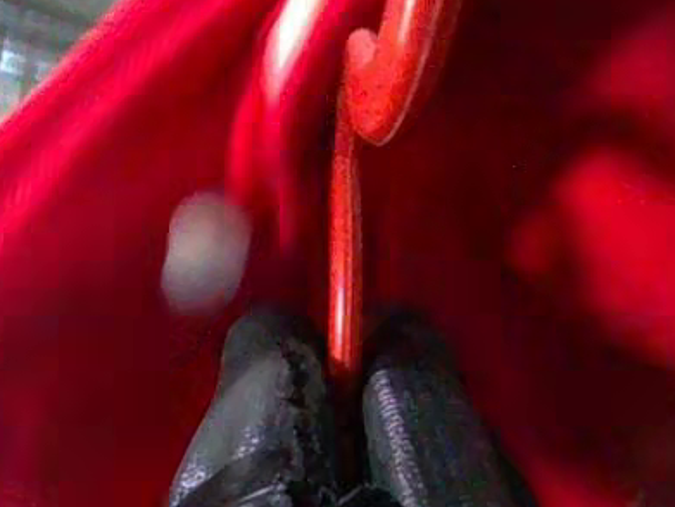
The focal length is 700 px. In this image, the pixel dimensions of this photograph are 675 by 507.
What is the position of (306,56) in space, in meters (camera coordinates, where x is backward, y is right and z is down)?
(-0.090, -0.004, -0.025)

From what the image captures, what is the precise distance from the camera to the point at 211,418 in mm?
70

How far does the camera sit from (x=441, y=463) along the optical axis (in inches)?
2.54

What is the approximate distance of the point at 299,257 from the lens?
0.324 ft

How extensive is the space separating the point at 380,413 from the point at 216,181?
4.6cm

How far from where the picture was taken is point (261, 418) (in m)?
0.07

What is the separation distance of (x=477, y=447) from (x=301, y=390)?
18mm

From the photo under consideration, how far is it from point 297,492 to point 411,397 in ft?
0.06

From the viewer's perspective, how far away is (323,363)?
0.08 meters

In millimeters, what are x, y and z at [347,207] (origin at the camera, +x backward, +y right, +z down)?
(-89, 1, -6)

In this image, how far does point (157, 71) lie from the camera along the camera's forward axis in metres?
0.09

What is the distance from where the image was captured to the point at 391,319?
0.09 metres

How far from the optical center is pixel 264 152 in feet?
0.31

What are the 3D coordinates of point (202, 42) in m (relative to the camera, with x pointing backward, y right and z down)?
(-0.096, -0.019, -0.029)

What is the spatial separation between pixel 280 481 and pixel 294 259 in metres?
0.04

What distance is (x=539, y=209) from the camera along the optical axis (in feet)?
0.36
